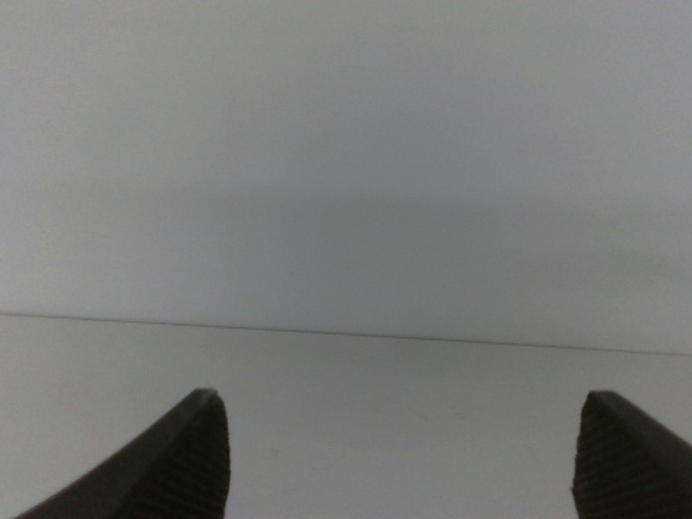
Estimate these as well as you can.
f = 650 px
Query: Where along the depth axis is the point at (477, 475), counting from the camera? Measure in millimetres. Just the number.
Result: 522
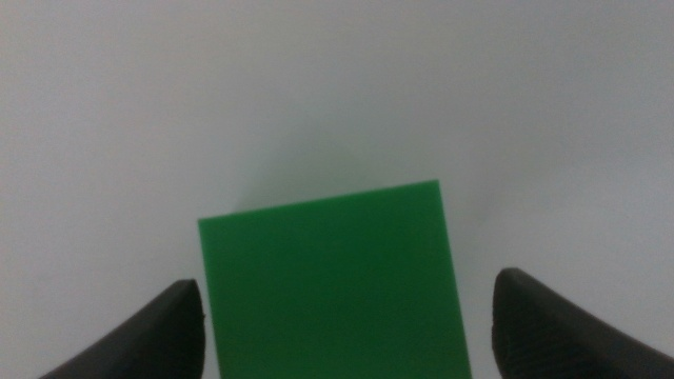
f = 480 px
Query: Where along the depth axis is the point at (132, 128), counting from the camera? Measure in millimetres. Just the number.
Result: 151
